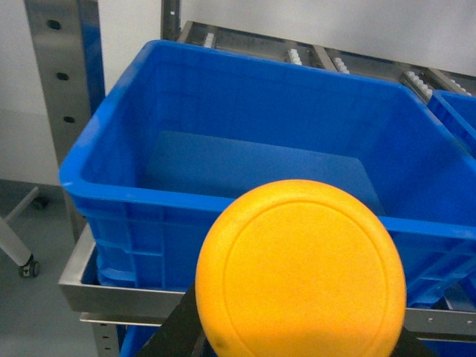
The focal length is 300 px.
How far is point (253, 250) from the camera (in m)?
0.064
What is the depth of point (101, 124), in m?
0.275
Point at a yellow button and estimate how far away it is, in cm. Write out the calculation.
Position in the image: (300, 271)
Edges: (197, 268), (401, 268)
Size in the image = 401 − 197 = 204 px
Actual size ≈ 4.5 cm
Depth = focal length × actual size / size in the image = 300 × 4.5 / 204 = 6.6 cm
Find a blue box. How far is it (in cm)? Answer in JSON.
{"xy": [263, 104], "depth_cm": 52.1}
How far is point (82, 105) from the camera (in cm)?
33.6
